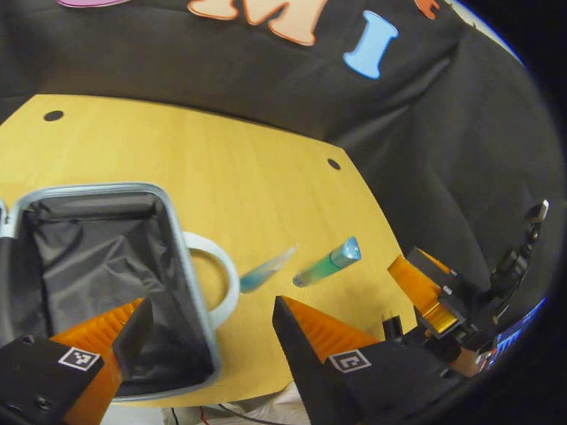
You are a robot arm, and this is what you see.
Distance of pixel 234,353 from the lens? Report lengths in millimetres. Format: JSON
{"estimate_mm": 287}
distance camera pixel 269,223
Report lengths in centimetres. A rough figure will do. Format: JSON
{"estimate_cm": 47}
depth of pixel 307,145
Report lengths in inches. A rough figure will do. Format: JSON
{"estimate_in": 31}
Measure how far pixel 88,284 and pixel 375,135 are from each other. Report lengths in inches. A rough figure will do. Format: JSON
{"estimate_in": 39}
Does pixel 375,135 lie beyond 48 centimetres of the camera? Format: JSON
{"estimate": true}
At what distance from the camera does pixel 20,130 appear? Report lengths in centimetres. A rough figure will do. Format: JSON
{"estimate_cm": 25}
